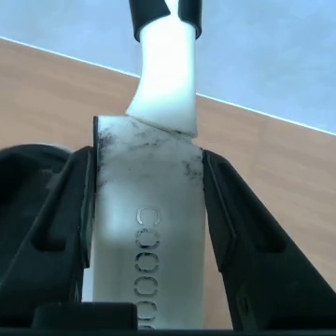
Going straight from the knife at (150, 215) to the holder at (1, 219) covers 0.209 m.
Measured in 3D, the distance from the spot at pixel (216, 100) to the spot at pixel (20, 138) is 0.423 m.
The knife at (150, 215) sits 0.125 m from the camera.
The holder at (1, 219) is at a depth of 0.268 m.
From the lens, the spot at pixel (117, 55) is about 0.695 m away.
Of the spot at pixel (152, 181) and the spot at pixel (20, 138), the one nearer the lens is the spot at pixel (152, 181).
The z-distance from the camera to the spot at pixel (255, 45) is 0.572 m.
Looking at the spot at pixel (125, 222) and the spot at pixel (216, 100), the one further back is the spot at pixel (216, 100).
